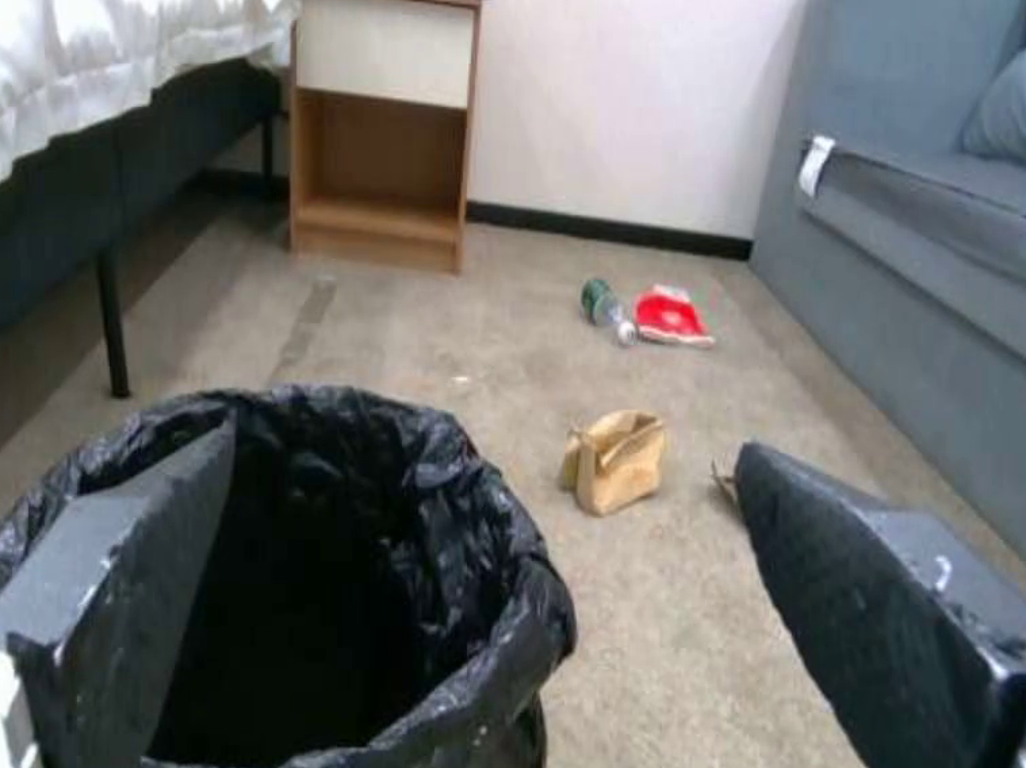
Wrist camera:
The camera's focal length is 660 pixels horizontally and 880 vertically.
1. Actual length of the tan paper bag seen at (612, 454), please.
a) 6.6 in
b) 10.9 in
a)
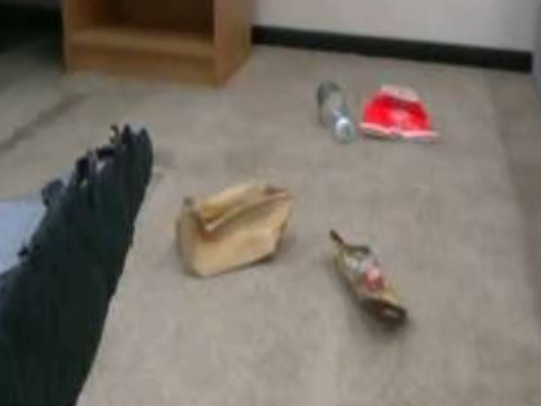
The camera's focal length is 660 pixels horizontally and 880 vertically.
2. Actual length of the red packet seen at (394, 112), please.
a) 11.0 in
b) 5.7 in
b)
